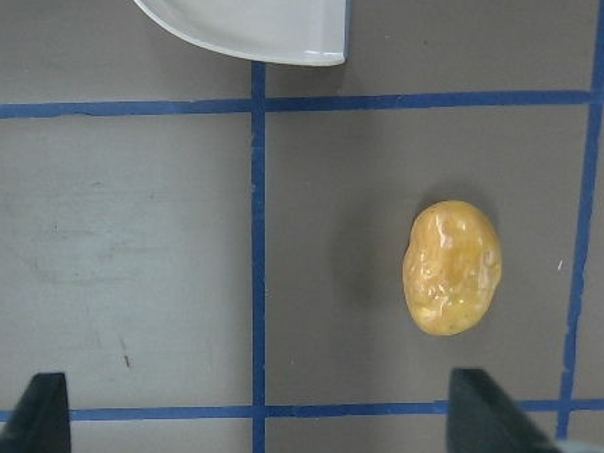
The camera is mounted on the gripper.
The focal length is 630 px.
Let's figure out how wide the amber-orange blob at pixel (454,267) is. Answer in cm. 6.5 centimetres
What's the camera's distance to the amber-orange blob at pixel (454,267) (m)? 0.422 metres
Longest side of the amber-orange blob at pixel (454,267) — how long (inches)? 3.6 inches
